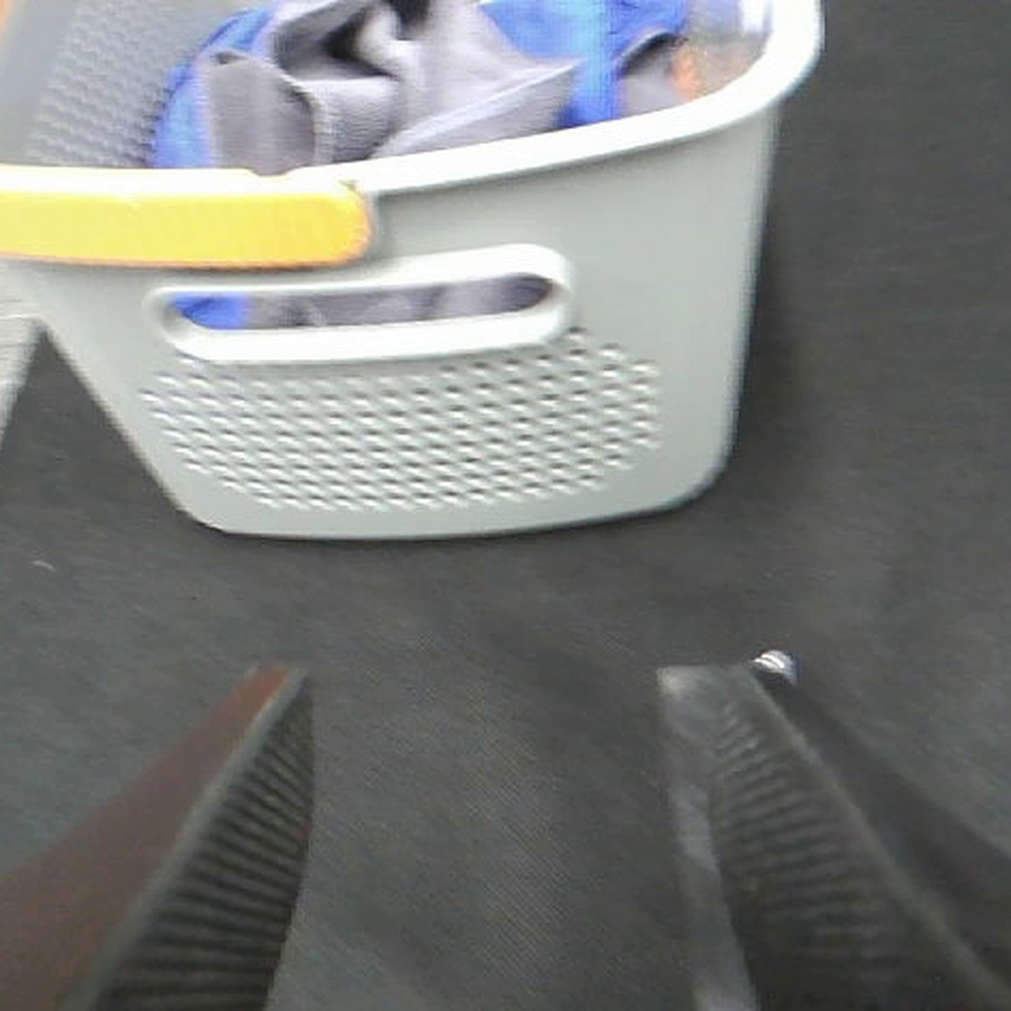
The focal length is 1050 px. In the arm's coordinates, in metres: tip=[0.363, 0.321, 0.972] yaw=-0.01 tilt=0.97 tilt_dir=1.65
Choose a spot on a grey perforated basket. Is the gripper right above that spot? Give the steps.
Grey perforated basket: pixel (583, 405)
Where the gripper would land: below the image
Gap right in the image ≈ 0.006 m
Gap up in the image ≈ 0.172 m
Image right, in the arm's axes = (cos(yaw), sin(yaw)) = (cos(-0.01), sin(-0.01)) = (1.000, -0.010)
Image up, in the arm's axes = (-sin(yaw), cos(yaw)) = (0.010, 1.000)
Move = gap right * image right + gap up * image up = 0.006 * (1.000, -0.010) + 0.172 * (0.010, 1.000) = (0.008, 0.172) m
New position = tip + move = (0.363, 0.321) + (0.008, 0.172) = (0.371, 0.493) m
Distance to move = sqrt(0.008^2 + 0.172^2) = 0.172 m
Lined up (within 0.02 m)? 0.172 >= 0.02, so no
